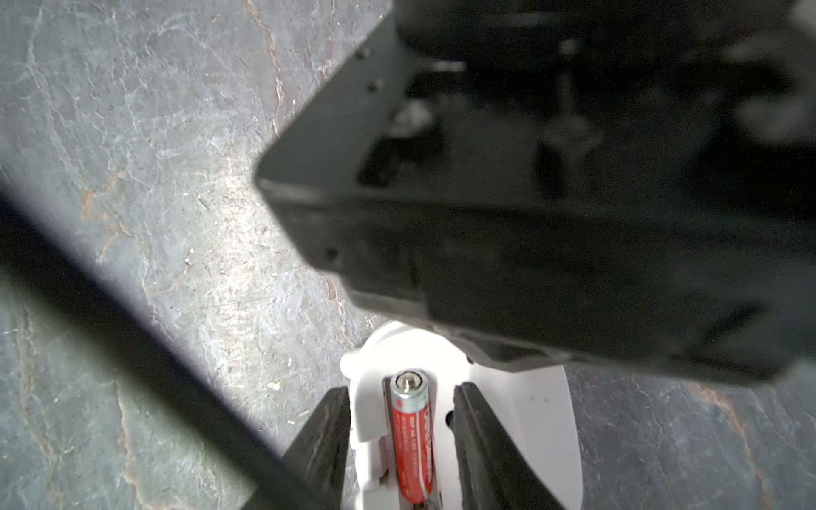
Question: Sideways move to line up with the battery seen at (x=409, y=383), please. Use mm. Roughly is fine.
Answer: right 2 mm

